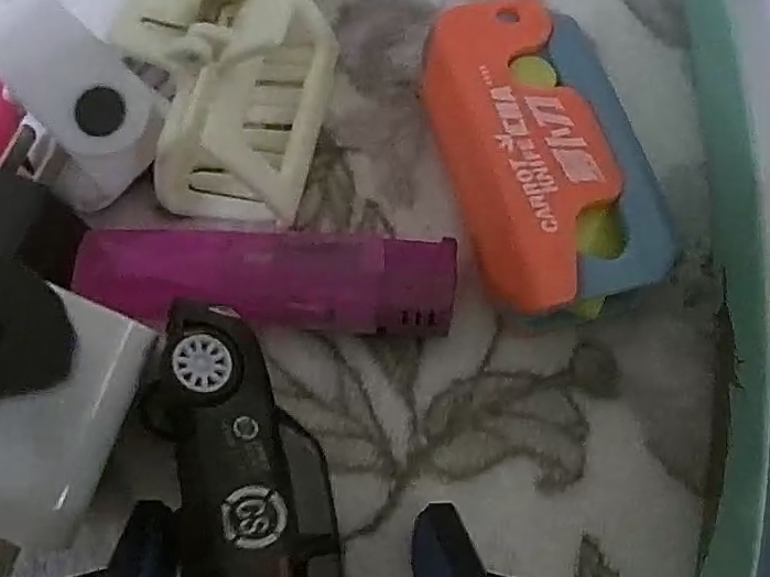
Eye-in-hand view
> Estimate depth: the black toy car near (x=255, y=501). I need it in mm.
Around 103 millimetres.
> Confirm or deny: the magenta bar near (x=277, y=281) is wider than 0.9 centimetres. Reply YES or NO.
YES
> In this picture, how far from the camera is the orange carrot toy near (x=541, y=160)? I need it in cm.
Close to 11.6 centimetres.
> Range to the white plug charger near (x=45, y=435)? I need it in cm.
The white plug charger near (x=45, y=435) sits about 10.1 centimetres away.
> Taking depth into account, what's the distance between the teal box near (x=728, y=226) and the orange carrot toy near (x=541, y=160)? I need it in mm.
Straight line: 42 millimetres.
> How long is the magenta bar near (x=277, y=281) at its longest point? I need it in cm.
Probably 7.9 centimetres.
